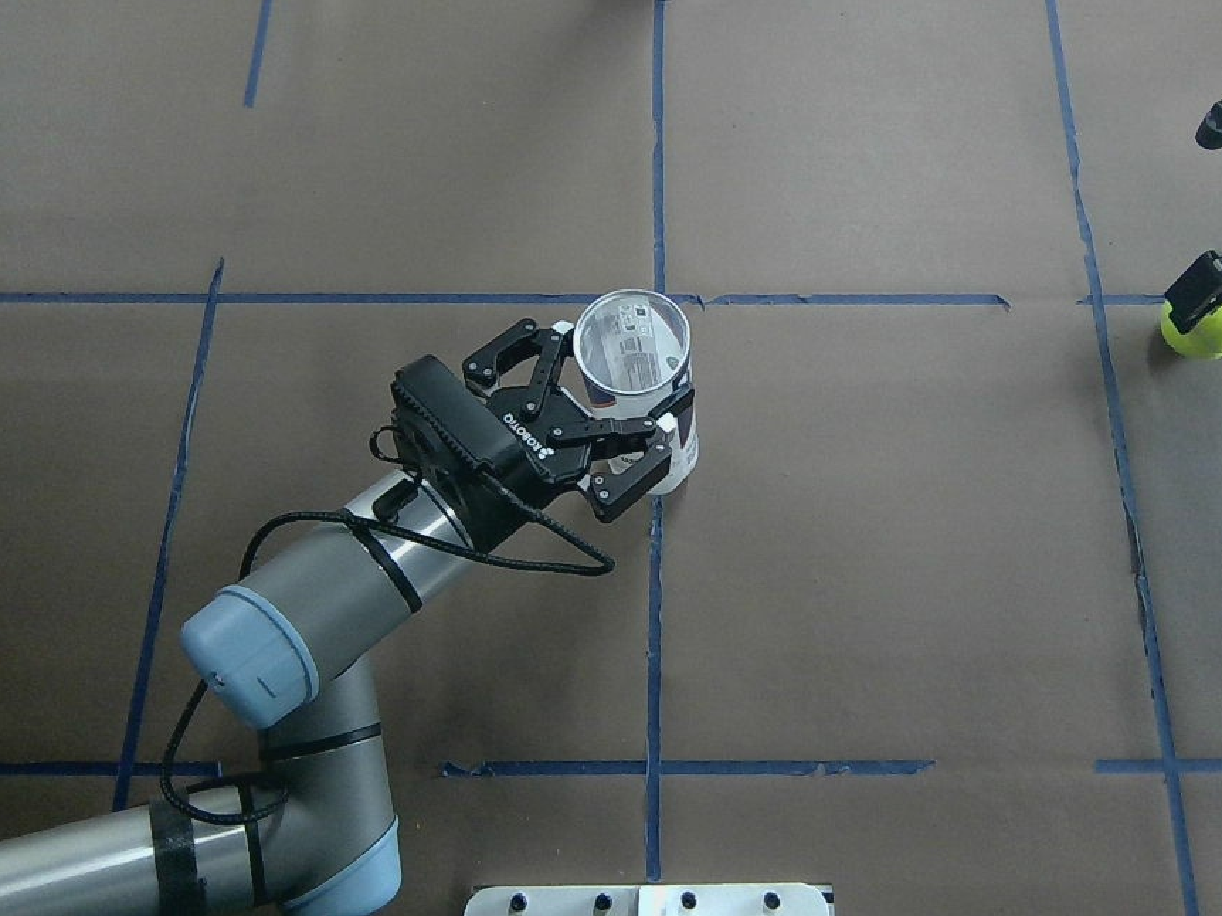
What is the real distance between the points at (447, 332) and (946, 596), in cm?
48.5
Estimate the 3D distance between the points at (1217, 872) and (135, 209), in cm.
107.0
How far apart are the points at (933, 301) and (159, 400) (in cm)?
68.7
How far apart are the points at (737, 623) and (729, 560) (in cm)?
5.1
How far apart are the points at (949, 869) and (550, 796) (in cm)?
30.0
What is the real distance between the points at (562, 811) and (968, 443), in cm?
44.8
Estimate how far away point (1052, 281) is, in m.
0.904
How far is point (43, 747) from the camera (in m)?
0.754
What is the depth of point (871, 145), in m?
0.961
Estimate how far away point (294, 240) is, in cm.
91.3
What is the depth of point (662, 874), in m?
0.730
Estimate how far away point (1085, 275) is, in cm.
90.7
